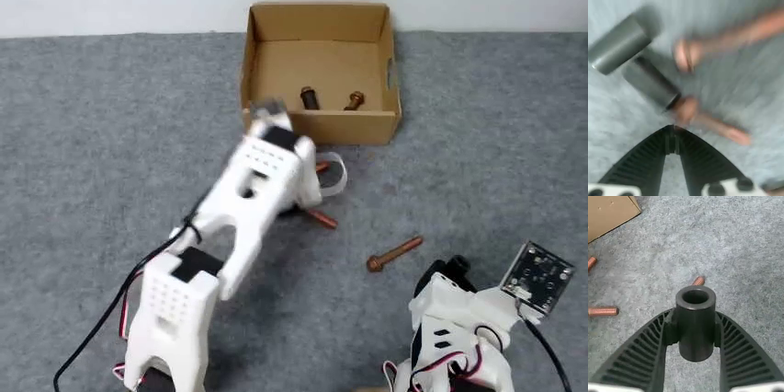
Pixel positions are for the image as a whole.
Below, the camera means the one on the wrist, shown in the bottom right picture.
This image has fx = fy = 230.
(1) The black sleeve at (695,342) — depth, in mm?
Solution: Around 120 mm.
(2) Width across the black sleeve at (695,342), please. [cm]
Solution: Best guess: 2.5 cm.
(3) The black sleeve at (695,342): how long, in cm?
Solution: About 4.1 cm, I think.
